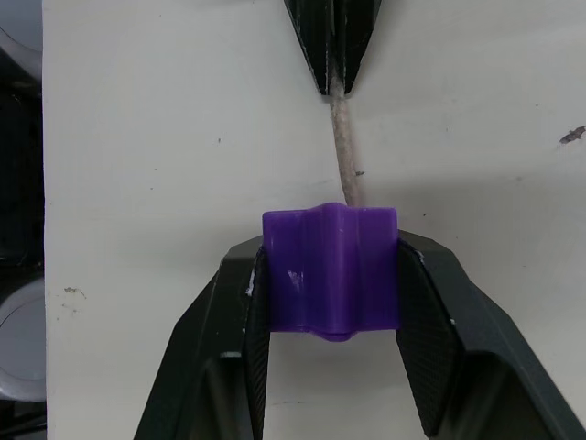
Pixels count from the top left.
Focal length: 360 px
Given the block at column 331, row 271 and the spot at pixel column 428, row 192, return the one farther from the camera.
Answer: The spot at pixel column 428, row 192 sits farther back.
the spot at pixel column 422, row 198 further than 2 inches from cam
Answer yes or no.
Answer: yes
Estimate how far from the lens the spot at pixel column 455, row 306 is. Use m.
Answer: The depth is 0.06 metres.
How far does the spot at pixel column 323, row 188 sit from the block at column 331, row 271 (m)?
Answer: Best guess: 0.04 metres.
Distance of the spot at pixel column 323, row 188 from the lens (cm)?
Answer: Close to 11 centimetres.
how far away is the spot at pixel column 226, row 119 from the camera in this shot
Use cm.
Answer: Around 11 centimetres.
